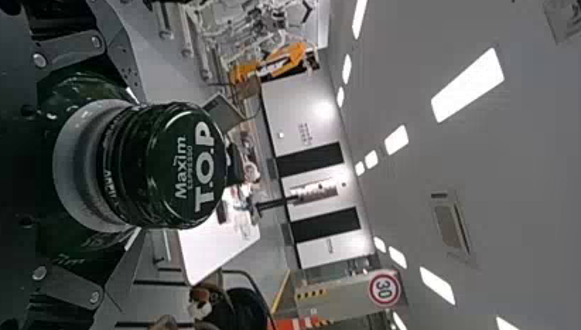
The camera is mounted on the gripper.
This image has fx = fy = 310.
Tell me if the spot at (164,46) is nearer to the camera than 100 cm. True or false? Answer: false
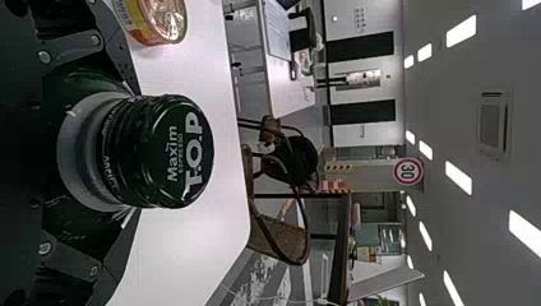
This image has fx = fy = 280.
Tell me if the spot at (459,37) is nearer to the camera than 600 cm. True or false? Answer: true
